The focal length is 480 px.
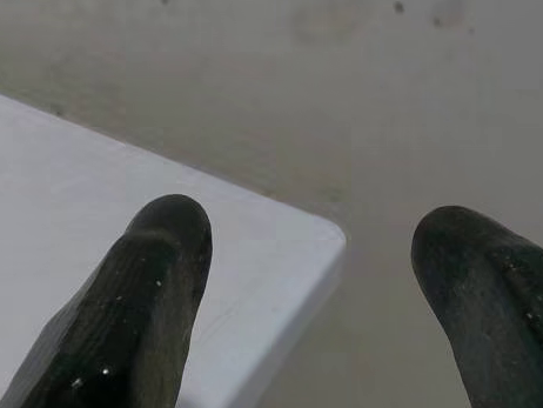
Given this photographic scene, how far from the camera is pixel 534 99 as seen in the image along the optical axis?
1.248 ft

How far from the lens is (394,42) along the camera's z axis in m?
0.42

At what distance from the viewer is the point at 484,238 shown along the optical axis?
3.20 inches

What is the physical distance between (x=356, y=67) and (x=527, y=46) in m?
0.14

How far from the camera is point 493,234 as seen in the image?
82mm

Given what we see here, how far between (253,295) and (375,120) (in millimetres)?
243

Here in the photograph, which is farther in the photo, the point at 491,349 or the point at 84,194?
the point at 84,194

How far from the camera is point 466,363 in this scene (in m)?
0.08

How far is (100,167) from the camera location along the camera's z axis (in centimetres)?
38.7

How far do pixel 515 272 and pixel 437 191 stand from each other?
15.72 inches

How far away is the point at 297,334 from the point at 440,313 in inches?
8.01

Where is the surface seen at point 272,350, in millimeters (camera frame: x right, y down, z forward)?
(0, 78, 258)

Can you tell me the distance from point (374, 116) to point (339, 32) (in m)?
0.09

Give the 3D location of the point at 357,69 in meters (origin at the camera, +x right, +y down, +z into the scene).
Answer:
(0.081, -0.126, 0.444)

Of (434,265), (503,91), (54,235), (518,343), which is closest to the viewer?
(518,343)

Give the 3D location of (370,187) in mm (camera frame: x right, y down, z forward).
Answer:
(100, -17, 483)

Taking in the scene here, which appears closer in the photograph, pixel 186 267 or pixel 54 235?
pixel 186 267

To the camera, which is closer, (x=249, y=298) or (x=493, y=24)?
(x=249, y=298)

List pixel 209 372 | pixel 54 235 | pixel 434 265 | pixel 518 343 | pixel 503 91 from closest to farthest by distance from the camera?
pixel 518 343, pixel 434 265, pixel 209 372, pixel 54 235, pixel 503 91

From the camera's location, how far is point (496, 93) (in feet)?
1.29

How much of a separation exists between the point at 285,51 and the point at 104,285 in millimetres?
438

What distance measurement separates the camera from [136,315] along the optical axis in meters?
0.06

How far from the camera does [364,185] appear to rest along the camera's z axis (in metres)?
0.48
